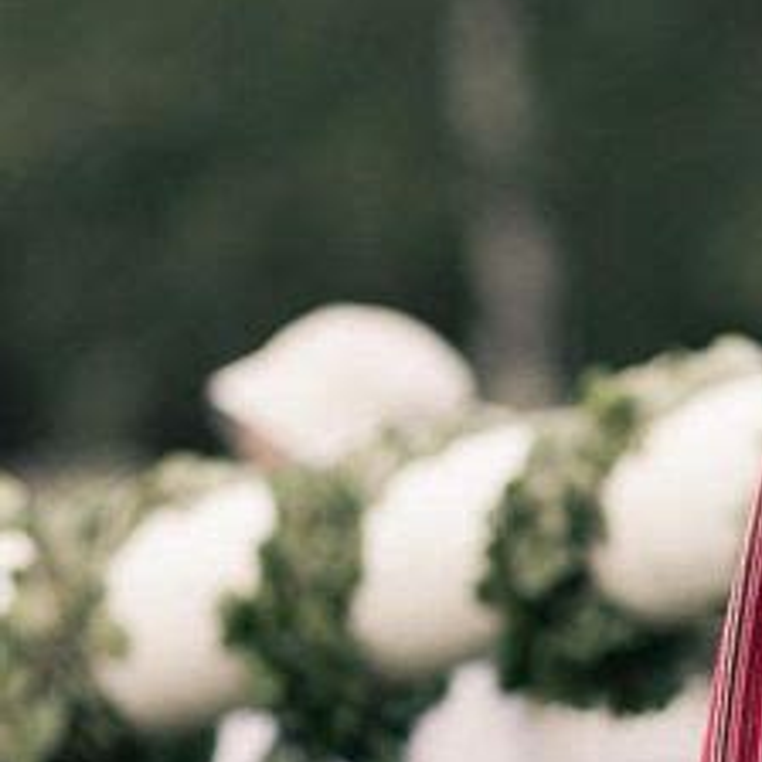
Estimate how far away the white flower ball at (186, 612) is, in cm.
1324.5
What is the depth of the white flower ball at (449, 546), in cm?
1286.6
